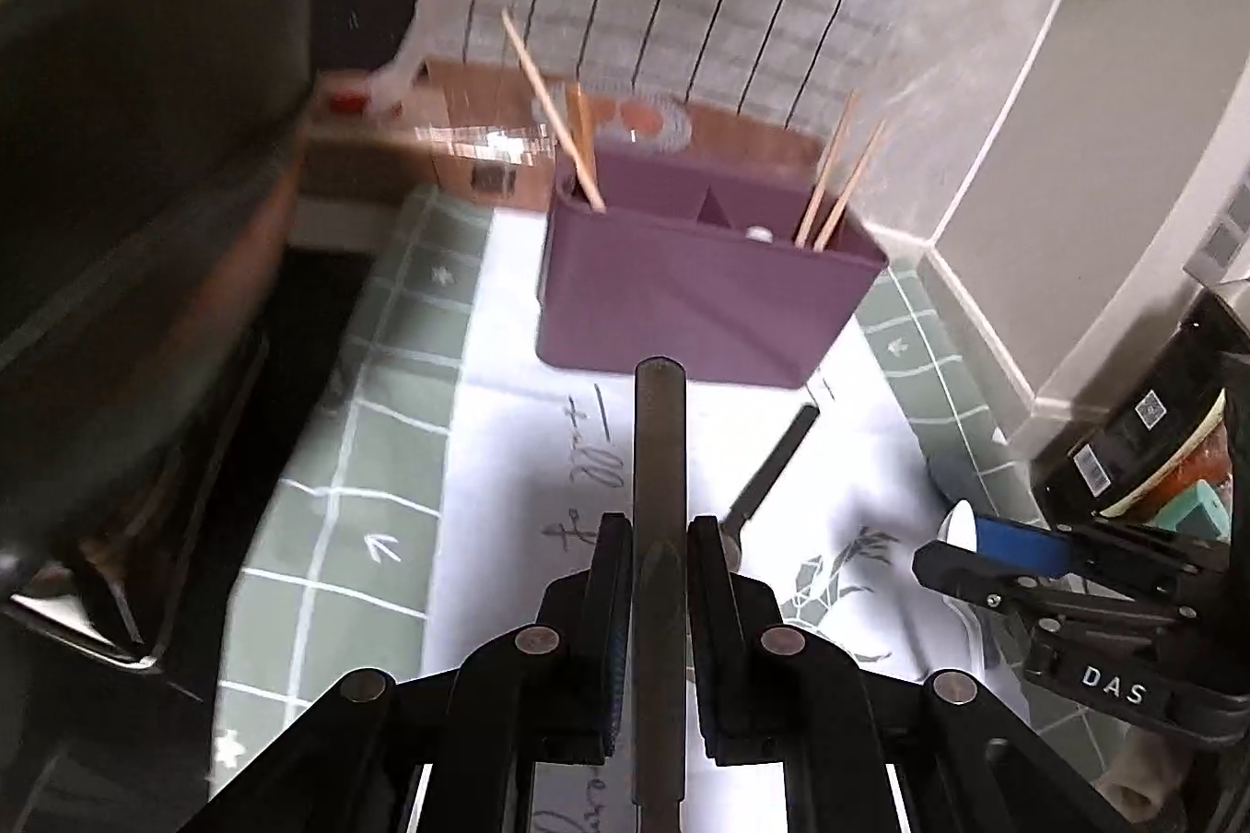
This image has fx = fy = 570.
In this image, the depth of the wooden chopstick at [532, 75] is roughly two hundred seventy millimetres.
The purple plastic utensil box is at a depth of two hundred seventy-five millimetres.
The width across the purple plastic utensil box works out to one hundred twenty-seven millimetres.
